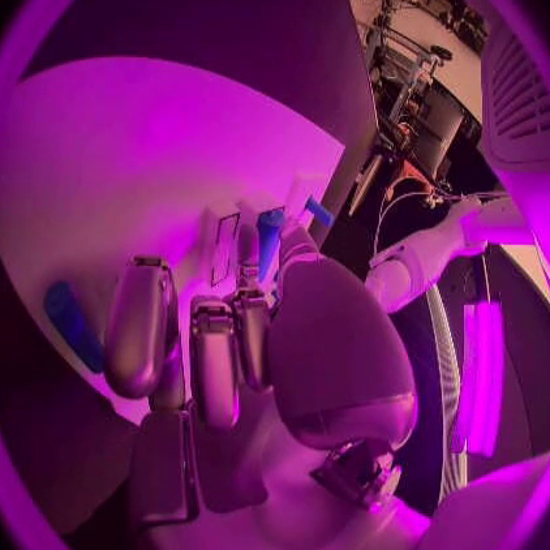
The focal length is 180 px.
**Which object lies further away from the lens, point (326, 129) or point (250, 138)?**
point (326, 129)

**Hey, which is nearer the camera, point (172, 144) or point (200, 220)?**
point (172, 144)

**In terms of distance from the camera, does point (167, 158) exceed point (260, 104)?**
nope

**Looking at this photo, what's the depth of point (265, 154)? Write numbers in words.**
twelve centimetres

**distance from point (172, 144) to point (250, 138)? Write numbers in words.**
five centimetres

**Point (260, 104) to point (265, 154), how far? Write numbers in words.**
three centimetres

